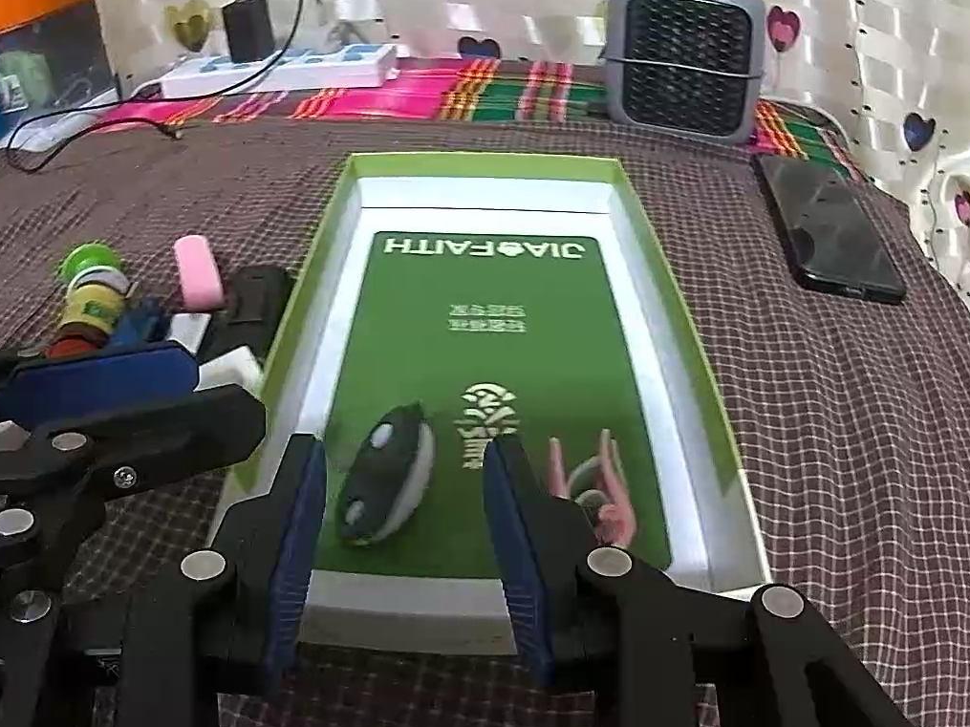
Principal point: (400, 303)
Prompt: Estimate where the pink clip is relative to the camera in 3D, returning x, y, z in inches with axes x right, y down, z forward.
Response: (2.5, 2.4, 6.0)

Prompt: Where would the black remote be in the camera's coordinate system (x right, y down, z forward)? Give x, y, z in inches.
Response: (-0.2, 2.2, 6.6)

